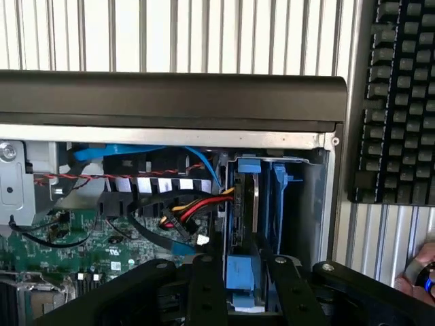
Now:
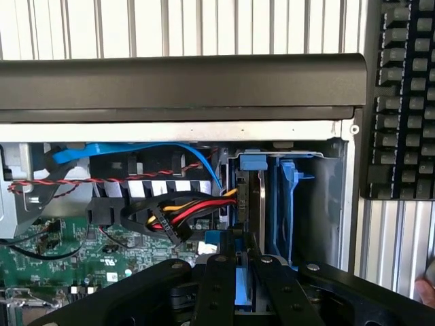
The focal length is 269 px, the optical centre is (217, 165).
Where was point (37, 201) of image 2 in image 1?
[61, 192]
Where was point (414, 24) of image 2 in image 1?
[399, 45]
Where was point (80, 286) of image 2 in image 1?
[86, 273]
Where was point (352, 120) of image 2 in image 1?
[333, 133]
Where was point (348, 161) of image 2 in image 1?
[329, 168]
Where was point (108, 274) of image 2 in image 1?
[112, 263]
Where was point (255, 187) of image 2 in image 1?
[250, 187]
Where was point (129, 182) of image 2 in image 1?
[138, 178]
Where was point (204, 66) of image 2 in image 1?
[208, 82]
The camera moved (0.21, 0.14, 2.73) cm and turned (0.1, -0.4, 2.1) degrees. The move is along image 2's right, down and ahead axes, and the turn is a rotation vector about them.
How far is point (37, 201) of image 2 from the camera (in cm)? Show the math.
Match in image 1: (61, 192)
Lens distortion: small
With the camera's turn undone = (61, 192) rotated by (-0.1, 0.4, -2.1) degrees = (65, 198)
Parallax in x = 65 - 37 = 28 px
Pixels from centre = 65 - 217 = -152 px
Depth = (focal length * move right - pixels from centre * move ahead) / parallax = (269 * 0.21 - (-152) * 2.73) / 28 = (56.49 - (-414.96)) / 28 = 471.45 / 28 = 16.8 cm
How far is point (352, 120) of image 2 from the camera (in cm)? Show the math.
Match in image 1: (333, 133)
Lens distortion: small
With the camera's turn undone = (333, 133) rotated by (-0.1, 0.4, -2.1) degrees = (334, 129)
Parallax in x = 334 - 352 = -18 px
Pixels from centre = 334 - 217 = 117 px
Depth = (focal length * move right - pixels from centre * move ahead) / parallax = (269 * 0.21 - 117 * 2.73) / (-18) = (56.49 - 319.41) / (-18) = -262.92 / (-18) = 14.6 cm
